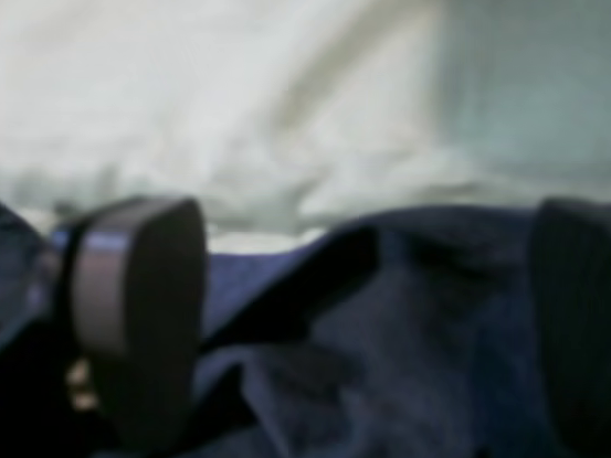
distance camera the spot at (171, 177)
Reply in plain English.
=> Looking through the camera, the spot at (171, 177) is about 7.9 in away.
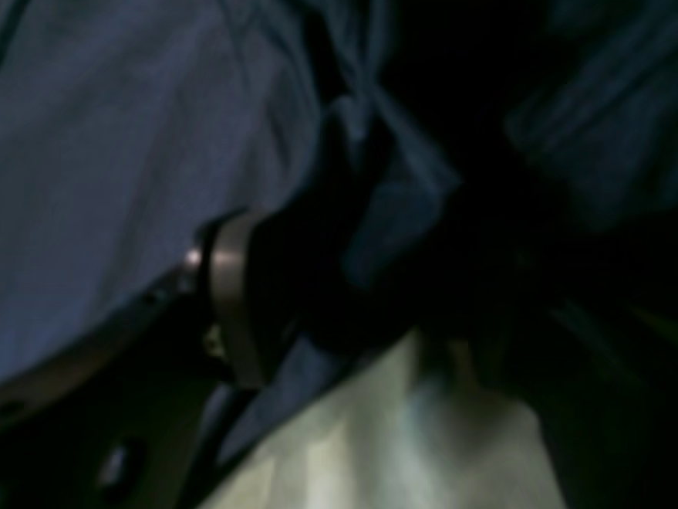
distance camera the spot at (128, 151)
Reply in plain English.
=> Looking through the camera, the spot at (128, 151) is about 7.7 in away.
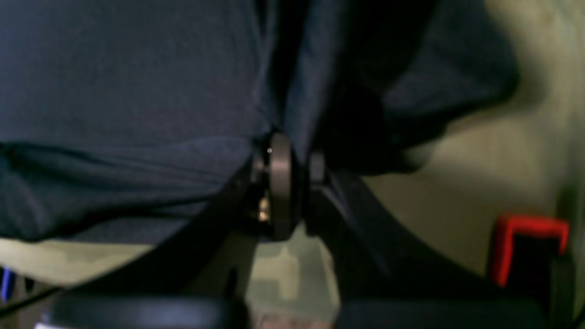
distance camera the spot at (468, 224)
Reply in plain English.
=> Looking through the camera, the spot at (468, 224) is about 5.1 in away.
